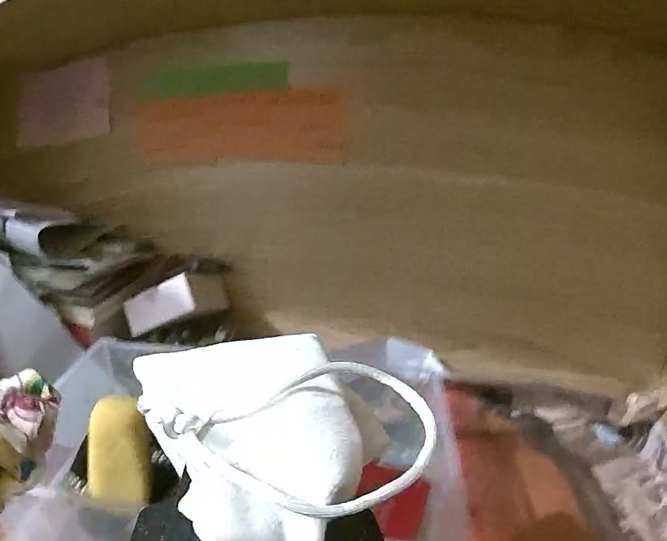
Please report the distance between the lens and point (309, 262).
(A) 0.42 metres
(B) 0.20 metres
(A)
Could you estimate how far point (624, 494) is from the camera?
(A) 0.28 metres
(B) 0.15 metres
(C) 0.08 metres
(A)
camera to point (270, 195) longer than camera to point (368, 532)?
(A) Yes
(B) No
(A)
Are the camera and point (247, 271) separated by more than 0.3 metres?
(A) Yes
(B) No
(A)
